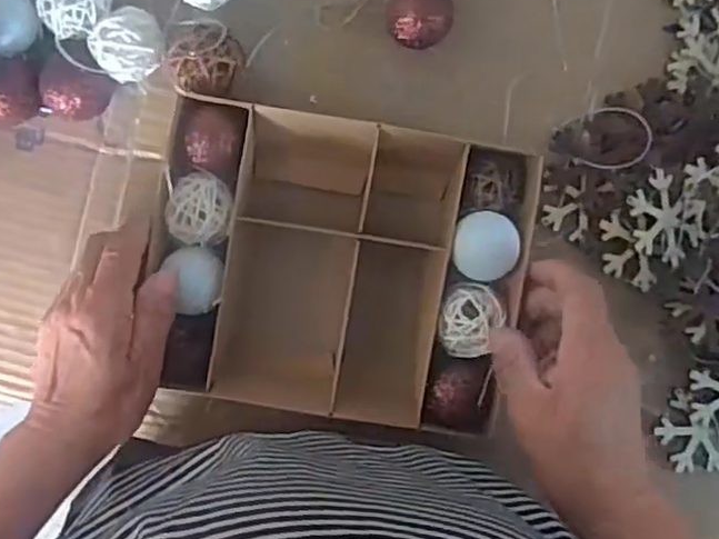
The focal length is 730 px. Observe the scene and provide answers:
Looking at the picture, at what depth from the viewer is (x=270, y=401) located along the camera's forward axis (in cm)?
43.3

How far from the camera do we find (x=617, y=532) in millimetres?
332

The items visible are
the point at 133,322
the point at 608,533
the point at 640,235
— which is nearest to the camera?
the point at 608,533

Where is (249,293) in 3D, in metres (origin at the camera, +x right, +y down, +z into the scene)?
(-0.066, 0.015, 0.432)

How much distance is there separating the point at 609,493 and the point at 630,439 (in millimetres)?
32

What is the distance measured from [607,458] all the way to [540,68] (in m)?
0.227

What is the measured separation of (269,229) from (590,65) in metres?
0.216

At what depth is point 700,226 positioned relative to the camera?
0.439 m

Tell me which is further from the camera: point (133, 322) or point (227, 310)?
point (227, 310)

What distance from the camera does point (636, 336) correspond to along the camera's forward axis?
1.511 ft

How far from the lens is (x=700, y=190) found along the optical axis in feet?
1.439

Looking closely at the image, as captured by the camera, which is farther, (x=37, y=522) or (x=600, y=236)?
(x=600, y=236)

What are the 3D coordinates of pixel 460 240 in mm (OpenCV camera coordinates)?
(57, -16, 412)

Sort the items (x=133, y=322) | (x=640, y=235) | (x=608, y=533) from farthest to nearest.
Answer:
(x=640, y=235)
(x=133, y=322)
(x=608, y=533)

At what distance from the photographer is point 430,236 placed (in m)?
0.427

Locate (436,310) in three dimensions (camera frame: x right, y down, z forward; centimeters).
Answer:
(4.3, 2.3, 41.3)

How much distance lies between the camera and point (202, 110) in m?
0.398

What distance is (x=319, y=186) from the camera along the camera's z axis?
0.425 metres

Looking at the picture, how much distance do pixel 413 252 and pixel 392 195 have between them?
0.120 ft

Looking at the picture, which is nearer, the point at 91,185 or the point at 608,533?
the point at 608,533

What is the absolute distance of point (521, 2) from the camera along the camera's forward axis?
1.405 ft

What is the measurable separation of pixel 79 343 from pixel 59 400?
3.2 centimetres

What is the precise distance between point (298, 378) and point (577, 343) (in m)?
0.167
